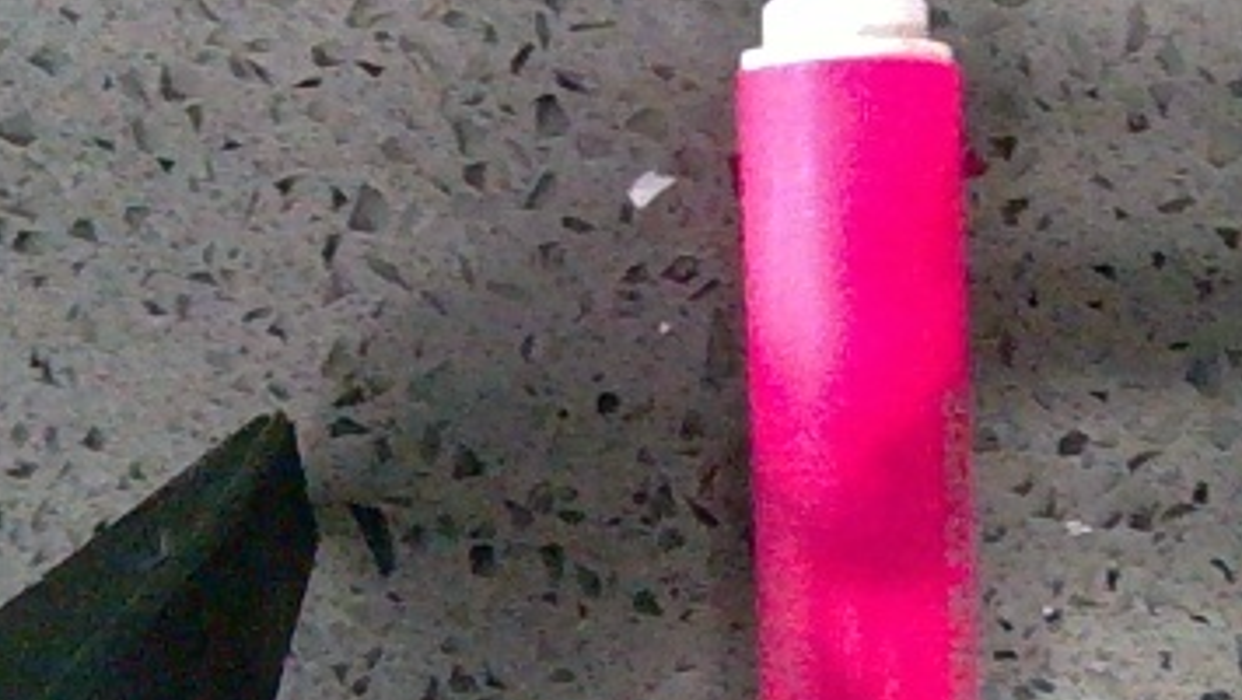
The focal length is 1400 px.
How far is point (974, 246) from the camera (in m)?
0.103
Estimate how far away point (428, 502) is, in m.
0.104
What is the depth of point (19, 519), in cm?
10.5
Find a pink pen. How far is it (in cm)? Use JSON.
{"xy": [851, 99], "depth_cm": 9.1}
